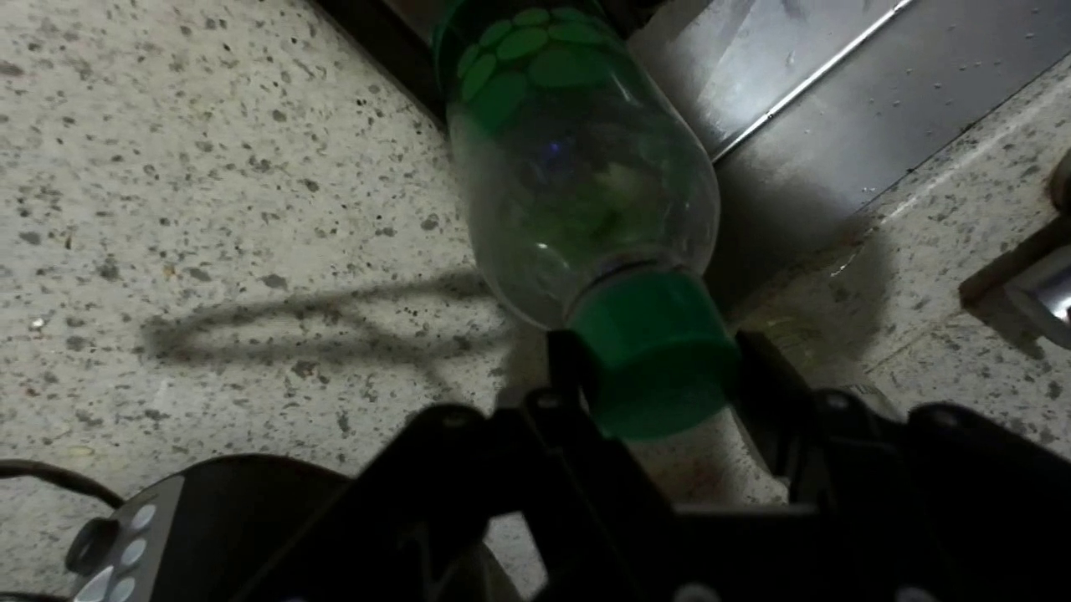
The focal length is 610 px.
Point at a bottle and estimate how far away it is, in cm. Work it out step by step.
Position in the image: (581, 160)
Opposite edges: (470, 236), (716, 186)
Span in the image = sqrt((716 - 470)^2 + (236 - 186)^2) = 251 px
Real span: about 7.9 cm
Depth = focal length * real span / span in the image = 610 * 7.9 / 251 = 19.2 cm
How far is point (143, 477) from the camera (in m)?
0.35
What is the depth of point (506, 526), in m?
0.46
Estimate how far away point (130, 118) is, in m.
0.24
